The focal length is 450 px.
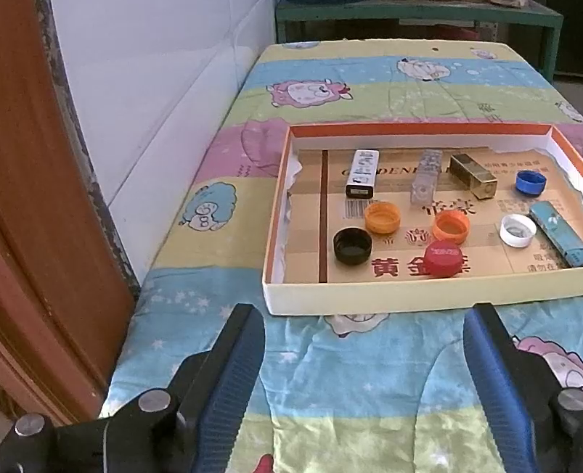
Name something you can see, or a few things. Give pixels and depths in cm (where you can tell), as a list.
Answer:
- teal bar (560, 240): 32.0 cm
- shallow cardboard tray (443, 291): 28.6 cm
- gold box (473, 175): 38.3 cm
- clear bottle (426, 178)
- white box (363, 173): 40.8 cm

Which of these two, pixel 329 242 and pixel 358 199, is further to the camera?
pixel 358 199

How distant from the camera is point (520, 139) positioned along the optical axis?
0.441 metres

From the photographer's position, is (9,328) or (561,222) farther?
(561,222)

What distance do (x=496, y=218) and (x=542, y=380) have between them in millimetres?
314

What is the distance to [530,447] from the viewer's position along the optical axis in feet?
0.212

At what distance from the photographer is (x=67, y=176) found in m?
0.253

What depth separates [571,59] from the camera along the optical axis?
1.853m

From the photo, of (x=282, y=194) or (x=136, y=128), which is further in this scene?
(x=282, y=194)

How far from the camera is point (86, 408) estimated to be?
304mm

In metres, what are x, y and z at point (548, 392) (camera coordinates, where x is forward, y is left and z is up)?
(0.074, -0.049, -0.032)

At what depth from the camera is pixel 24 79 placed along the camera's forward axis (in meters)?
0.202

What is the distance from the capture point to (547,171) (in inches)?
16.05

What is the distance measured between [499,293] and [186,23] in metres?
0.407

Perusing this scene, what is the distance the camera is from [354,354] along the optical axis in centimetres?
28.2

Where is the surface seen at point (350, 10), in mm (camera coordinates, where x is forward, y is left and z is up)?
(1050, -139, 589)

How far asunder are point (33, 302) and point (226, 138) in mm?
340

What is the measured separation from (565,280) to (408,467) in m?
0.175
